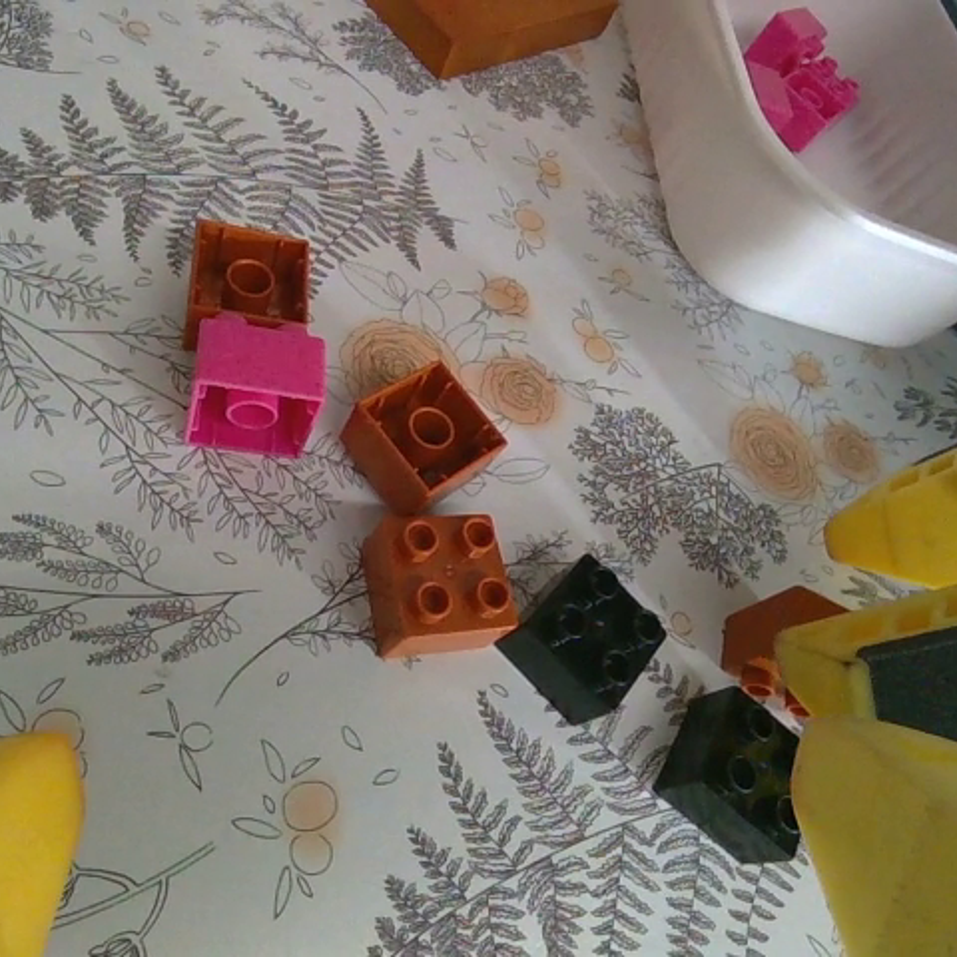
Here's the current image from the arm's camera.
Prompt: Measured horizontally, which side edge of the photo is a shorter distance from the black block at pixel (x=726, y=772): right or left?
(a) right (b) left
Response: (a)

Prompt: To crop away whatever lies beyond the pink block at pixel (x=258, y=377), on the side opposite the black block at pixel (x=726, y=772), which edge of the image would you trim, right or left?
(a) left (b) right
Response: (a)

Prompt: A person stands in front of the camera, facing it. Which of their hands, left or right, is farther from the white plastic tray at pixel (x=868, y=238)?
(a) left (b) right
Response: (b)

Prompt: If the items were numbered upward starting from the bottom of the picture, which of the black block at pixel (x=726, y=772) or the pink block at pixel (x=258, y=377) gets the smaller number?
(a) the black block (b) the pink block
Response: (a)

